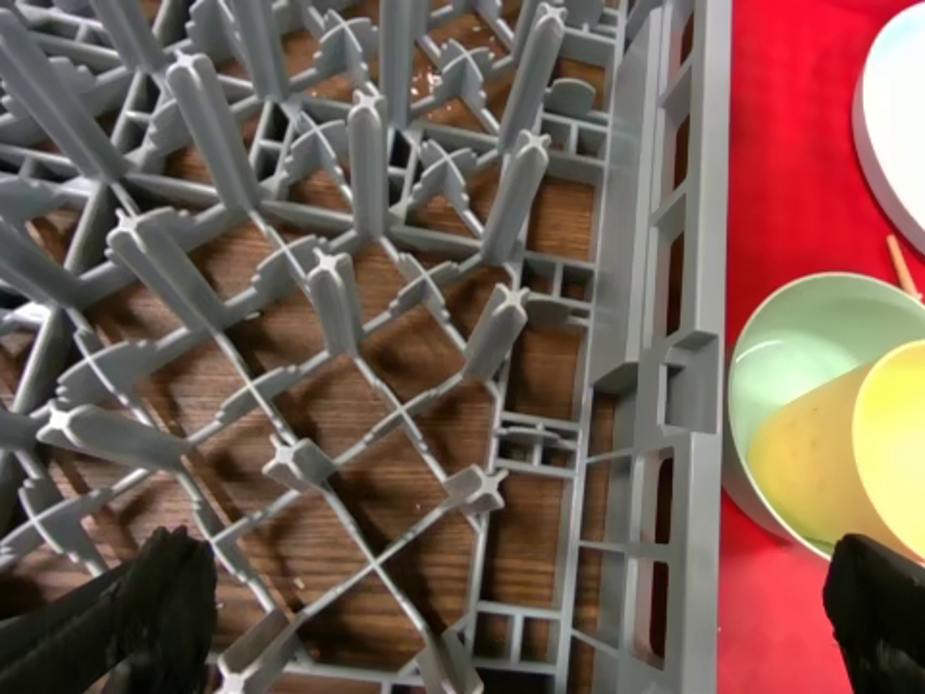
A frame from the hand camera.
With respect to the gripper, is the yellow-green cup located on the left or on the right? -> Right.
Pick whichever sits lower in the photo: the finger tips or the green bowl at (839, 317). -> The finger tips.
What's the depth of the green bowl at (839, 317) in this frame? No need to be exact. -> About 0.28 meters.
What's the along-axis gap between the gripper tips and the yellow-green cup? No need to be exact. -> About 0.12 meters.
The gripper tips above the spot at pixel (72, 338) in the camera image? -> No.
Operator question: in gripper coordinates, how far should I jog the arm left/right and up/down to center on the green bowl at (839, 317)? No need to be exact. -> 0.14 meters to the right; 0.04 meters down.
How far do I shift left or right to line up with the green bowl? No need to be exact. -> 0.14 meters to the right.
